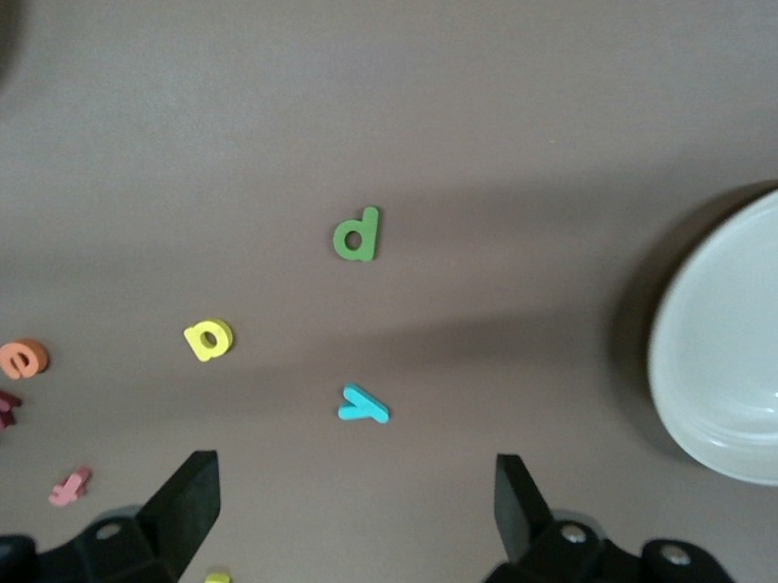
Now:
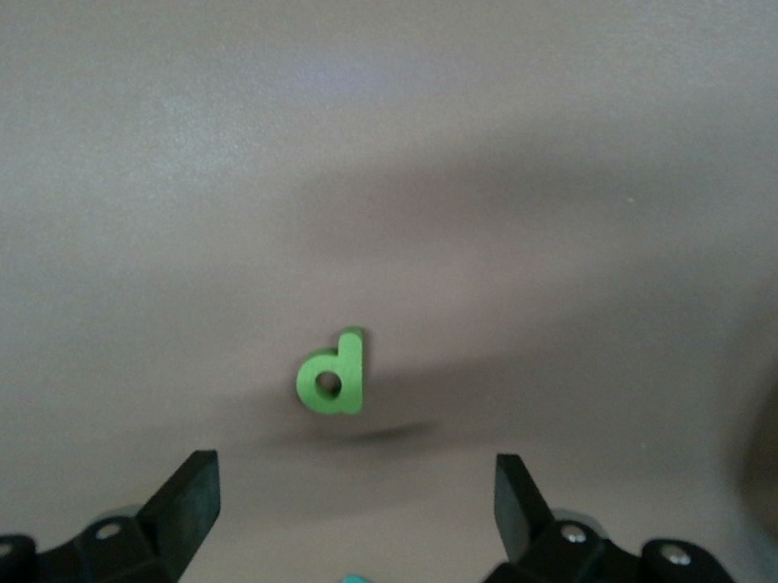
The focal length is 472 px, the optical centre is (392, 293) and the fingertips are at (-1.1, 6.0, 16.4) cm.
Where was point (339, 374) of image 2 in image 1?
[361, 233]
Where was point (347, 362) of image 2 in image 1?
[367, 226]
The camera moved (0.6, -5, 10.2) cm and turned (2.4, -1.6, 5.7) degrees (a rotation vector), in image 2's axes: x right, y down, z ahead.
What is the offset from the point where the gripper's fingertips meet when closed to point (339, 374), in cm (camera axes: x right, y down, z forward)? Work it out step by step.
Match in image 1: (361, 233)
Lens distortion: small
Without the rotation = (361, 233) rotated by (-2.4, 1.6, -5.7) degrees = (370, 256)
Shift in y = 256 - 374 = -118 px
Pixels from centre = 256 - 293 = -37 px
Depth = (focal length * move down - pixels from centre * move ahead) / shift = (472 * (-5) - (-37) * 10.2) / (-118) = (-2360 - (-377.4)) / (-118) = -1982.6 / (-118) = 16.8 cm
Right of the camera = (x - centre x) * depth / focal length = (339 - 392) * 16.8 / 472 = -1.9 cm
Down from the camera = (y - centre y) * depth / focal length = (374 - 293) * 16.8 / 472 = 2.9 cm
From the fingertips = (right, down, depth) - fingertips = (-1.9, 2.9, 16.8) - (-1.1, 6.0, 16.4) = (-0.8, -3.1, 0.4) cm
Between the fingers? no
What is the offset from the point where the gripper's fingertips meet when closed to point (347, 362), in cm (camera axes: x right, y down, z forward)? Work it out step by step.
Match in image 1: (367, 226)
Lens distortion: small
Without the rotation = (367, 226) rotated by (-2.4, 1.6, -5.7) degrees = (375, 248)
Shift in y = 248 - 362 = -114 px
Pixels from centre = 248 - 293 = -45 px
Depth = (focal length * move down - pixels from centre * move ahead) / shift = (472 * (-5) - (-45) * 10.2) / (-114) = (-2360 - (-459)) / (-114) = -1901 / (-114) = 16.7 cm
Right of the camera = (x - centre x) * depth / focal length = (347 - 392) * 16.7 / 472 = -1.6 cm
Down from the camera = (y - centre y) * depth / focal length = (362 - 293) * 16.7 / 472 = 2.4 cm
From the fingertips = (right, down, depth) - fingertips = (-1.6, 2.4, 16.7) - (-1.1, 6.0, 16.4) = (-0.5, -3.6, 0.3) cm
Between the fingers? no
